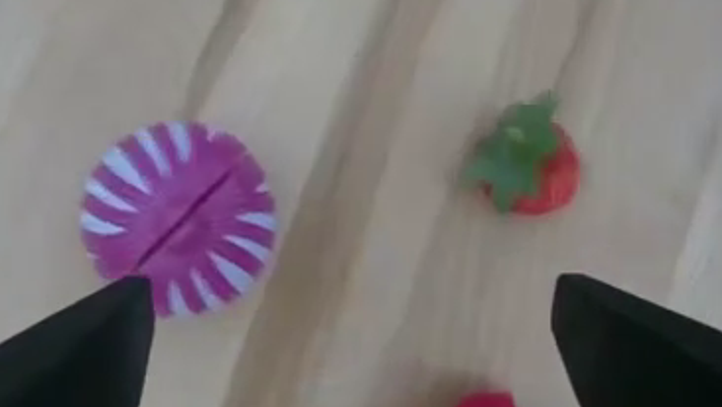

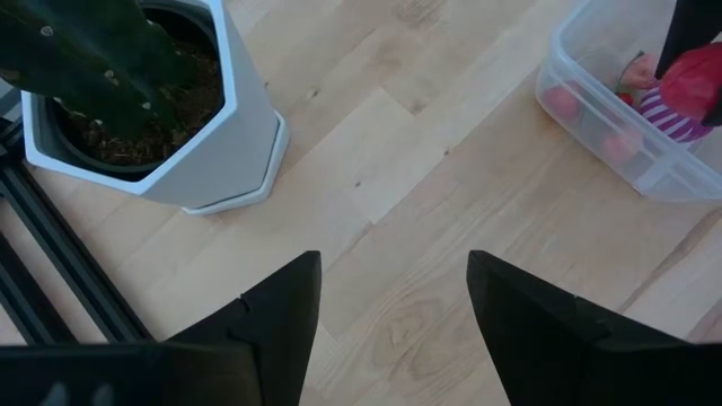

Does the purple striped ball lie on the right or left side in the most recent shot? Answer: right
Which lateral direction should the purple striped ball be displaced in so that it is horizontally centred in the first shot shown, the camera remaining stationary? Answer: right
